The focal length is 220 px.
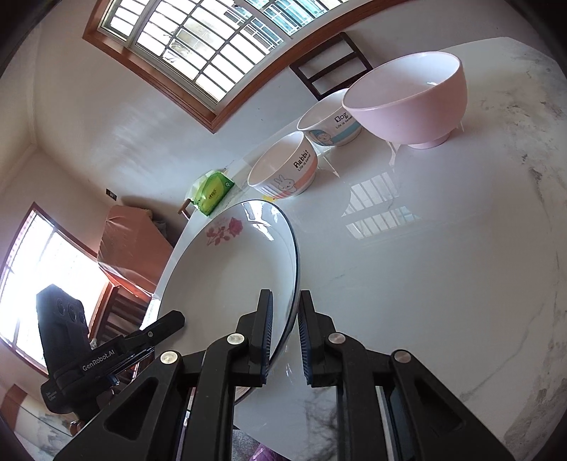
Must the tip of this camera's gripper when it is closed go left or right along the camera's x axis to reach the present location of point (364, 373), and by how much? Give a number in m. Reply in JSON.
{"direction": "right", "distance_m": 0.025}

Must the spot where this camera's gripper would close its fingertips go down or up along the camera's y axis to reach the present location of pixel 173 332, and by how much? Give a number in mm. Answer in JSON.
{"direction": "down", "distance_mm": 50}

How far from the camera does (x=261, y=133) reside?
122.8cm

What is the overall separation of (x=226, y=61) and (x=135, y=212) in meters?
1.88

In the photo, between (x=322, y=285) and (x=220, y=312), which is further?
(x=322, y=285)

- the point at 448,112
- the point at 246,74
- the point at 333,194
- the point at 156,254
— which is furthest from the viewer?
the point at 156,254

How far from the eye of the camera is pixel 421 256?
0.471 feet

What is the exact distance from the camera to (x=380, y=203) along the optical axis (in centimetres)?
20.2

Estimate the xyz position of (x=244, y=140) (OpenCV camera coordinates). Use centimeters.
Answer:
(-24.9, -65.3, 129.6)

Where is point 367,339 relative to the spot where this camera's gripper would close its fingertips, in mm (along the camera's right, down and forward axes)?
(61, 36, 12)

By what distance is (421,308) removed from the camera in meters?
0.12

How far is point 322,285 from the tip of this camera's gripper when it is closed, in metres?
0.08

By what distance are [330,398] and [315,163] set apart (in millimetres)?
279

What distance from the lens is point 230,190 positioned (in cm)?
62.5

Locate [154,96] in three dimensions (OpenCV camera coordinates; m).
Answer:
(-0.876, -0.986, 1.050)

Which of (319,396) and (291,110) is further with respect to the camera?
(291,110)

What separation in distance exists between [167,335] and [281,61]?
1190 millimetres

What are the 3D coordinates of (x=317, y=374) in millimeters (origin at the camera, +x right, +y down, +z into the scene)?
(12, 44, 62)

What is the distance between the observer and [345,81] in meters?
0.83

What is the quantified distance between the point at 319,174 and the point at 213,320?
0.25m

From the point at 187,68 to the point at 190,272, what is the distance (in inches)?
62.88

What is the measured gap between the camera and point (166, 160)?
1544mm

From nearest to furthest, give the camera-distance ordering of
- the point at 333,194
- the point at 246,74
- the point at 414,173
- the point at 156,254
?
the point at 414,173 → the point at 333,194 → the point at 246,74 → the point at 156,254

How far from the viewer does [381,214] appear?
7.63 inches

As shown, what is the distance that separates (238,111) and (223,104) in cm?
18.8

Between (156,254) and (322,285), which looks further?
(156,254)

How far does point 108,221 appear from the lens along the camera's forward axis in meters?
1.99
